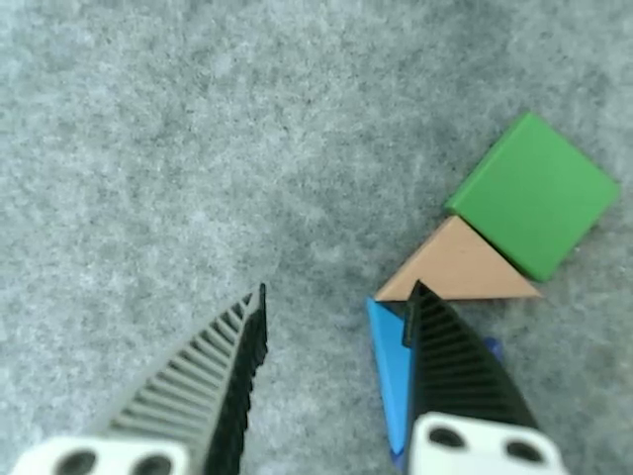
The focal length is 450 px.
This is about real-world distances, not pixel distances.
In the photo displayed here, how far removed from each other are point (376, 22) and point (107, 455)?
128 mm

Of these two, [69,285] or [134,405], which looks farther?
[69,285]

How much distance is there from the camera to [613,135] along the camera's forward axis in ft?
0.45

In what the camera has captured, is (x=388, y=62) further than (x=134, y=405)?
Yes

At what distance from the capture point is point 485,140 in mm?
137

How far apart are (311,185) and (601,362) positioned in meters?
0.11

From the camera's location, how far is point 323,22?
0.13 metres

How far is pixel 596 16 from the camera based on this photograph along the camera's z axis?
134 mm

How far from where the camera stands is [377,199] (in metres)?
0.14

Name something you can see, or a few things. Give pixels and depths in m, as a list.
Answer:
- light blue wooden triangle (388, 376): 0.133 m
- small tan wooden triangle (460, 268): 0.129 m
- green wooden square (534, 193): 0.127 m

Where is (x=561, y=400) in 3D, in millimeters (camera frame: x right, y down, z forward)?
(78, 52, 143)

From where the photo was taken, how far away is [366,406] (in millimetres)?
142

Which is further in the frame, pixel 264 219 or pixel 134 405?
pixel 264 219

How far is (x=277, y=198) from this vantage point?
5.40 inches

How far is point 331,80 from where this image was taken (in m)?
0.14

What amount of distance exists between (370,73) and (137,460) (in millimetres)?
116

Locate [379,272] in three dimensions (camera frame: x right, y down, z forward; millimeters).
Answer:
(20, 11, 139)
